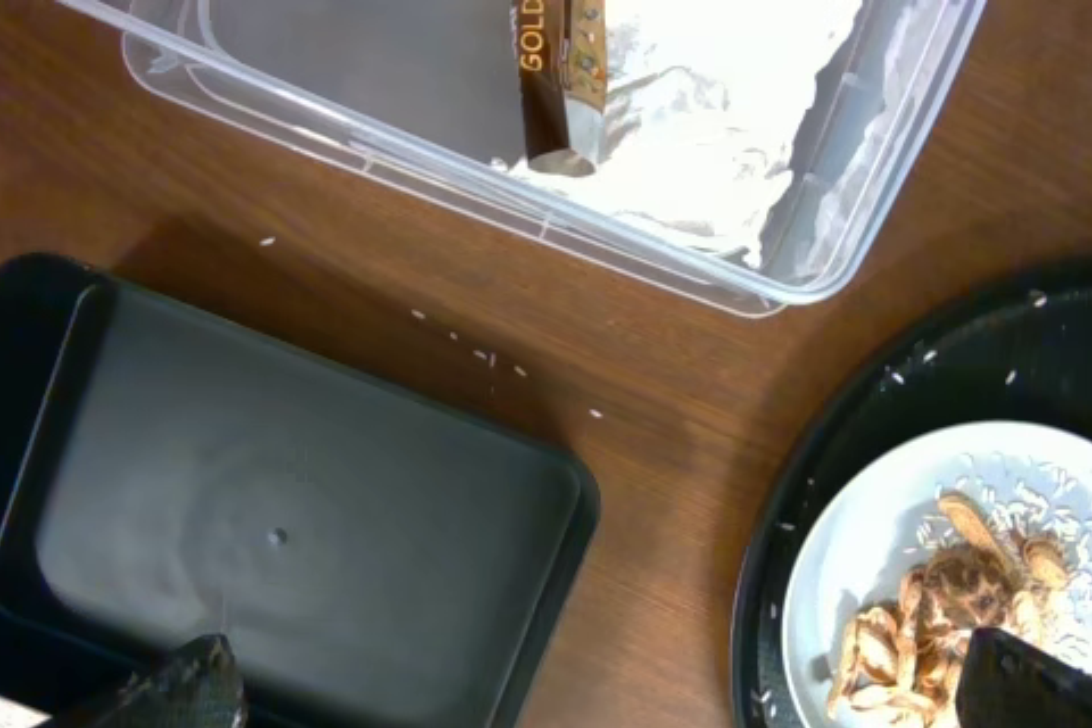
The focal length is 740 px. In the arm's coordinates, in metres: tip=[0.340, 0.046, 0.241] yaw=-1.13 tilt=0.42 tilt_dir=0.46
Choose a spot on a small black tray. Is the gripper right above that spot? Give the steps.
Small black tray: at (187, 485)
Where the gripper would land: (608, 464)
Gap right in the picture ~ -0.198 m
Gap up in the picture ~ -0.013 m
Picture right, in the arm's axes = (cos(yaw), sin(yaw)) = (cos(-1.13), sin(-1.13)) = (0.427, -0.904)
Picture up, in the arm's axes = (-sin(yaw), cos(yaw)) = (0.904, 0.427)
Move = gap right * picture right + gap up * picture up = -0.198 * (0.427, -0.904) + (-0.013) * (0.904, 0.427) = (-0.096, 0.173) m
Goal = tip + move = (0.340, 0.046) + (-0.096, 0.173) = (0.244, 0.219) m
Length of the move = sqrt((-0.096)**2 + 0.173**2) = 0.198 m
Lined up (within 0.02 m)? 0.198 >= 0.02, so no
